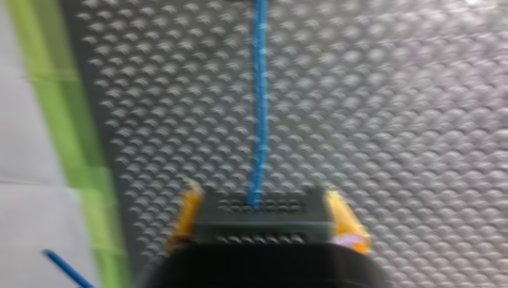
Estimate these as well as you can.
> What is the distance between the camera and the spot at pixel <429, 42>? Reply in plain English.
302 millimetres or so.
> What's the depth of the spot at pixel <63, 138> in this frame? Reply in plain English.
The spot at pixel <63, 138> sits about 384 millimetres away.
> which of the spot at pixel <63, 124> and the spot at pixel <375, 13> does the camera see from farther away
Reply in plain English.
The spot at pixel <63, 124>, by depth.
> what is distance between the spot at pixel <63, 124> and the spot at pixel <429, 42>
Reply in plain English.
~349 millimetres
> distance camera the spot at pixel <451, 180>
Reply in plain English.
Roughly 344 millimetres from the viewpoint.
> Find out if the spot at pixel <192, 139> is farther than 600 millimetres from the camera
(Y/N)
N
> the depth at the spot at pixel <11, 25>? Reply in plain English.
Somewhere near 345 millimetres.
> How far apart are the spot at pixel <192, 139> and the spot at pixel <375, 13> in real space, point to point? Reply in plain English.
Roughly 198 millimetres in a straight line.
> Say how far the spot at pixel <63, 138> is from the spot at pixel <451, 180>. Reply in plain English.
It's about 384 millimetres.
